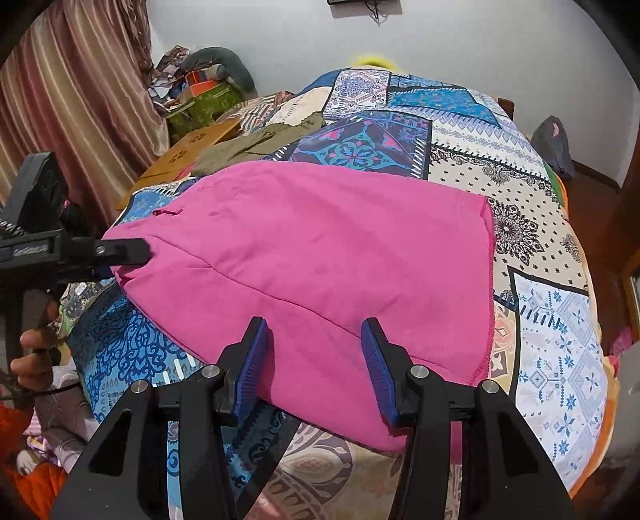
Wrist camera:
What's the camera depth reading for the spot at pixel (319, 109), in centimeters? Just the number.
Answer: 56.4
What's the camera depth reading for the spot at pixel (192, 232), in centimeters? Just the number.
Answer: 17.3
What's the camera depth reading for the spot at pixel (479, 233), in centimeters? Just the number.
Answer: 17.5
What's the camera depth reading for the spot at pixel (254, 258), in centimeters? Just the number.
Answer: 15.1
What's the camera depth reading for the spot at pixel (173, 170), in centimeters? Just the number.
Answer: 68.4
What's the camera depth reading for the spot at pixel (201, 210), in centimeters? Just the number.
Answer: 20.1
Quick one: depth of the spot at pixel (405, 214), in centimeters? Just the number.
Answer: 18.2
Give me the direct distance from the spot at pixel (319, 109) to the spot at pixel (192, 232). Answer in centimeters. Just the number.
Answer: 56.2
